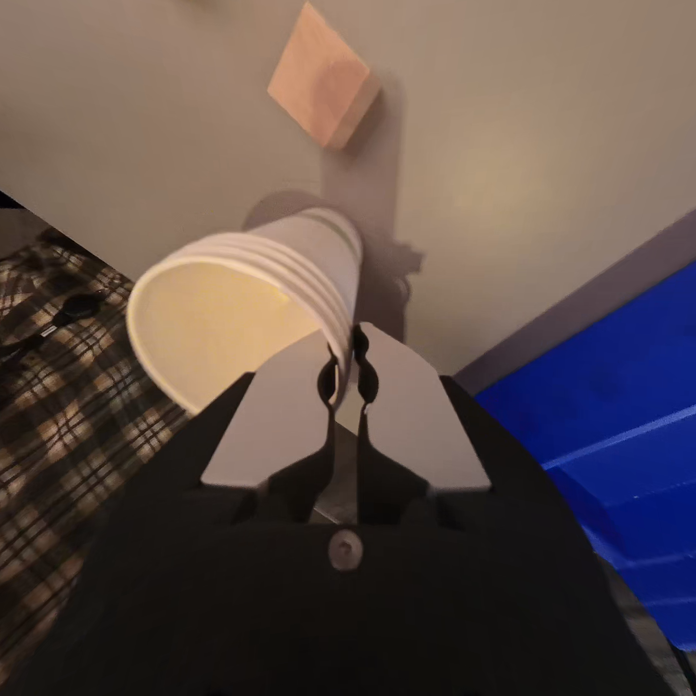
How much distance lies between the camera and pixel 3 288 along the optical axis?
0.340m

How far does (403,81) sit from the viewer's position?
0.165 m

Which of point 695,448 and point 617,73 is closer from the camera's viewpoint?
point 617,73

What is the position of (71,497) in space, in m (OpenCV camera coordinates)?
(-0.279, 0.151, 0.295)

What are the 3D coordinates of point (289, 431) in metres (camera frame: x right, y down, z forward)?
(-0.015, 0.021, 0.075)

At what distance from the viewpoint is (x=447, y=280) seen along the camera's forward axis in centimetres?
21.6

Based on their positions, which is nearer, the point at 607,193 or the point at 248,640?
the point at 248,640

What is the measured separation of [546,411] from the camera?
0.182 m

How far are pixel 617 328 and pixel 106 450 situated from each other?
0.472 metres

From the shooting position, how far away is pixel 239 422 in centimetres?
7.7

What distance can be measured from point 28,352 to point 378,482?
44.1 centimetres

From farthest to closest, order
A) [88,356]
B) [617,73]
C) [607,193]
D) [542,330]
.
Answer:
[88,356]
[542,330]
[607,193]
[617,73]

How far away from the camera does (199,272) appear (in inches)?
4.85

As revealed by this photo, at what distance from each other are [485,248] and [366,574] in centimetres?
20.6

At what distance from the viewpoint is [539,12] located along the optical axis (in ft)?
0.461

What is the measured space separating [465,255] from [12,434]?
1.479ft

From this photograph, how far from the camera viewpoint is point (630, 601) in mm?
1587
